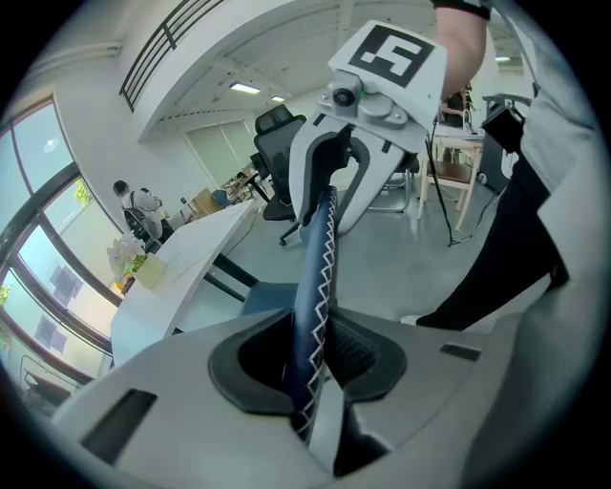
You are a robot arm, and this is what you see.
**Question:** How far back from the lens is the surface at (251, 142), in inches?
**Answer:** I'd say 206.2 inches.

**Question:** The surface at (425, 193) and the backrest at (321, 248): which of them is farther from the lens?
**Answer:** Farther: the surface at (425, 193)

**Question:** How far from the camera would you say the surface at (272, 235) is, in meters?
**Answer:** It's 1.767 meters away.

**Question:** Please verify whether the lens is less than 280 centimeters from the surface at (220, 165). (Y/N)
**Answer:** N

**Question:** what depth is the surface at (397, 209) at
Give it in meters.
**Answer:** Depth: 1.217 meters.

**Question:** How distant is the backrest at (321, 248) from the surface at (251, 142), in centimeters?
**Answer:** About 702.0 centimeters apart.

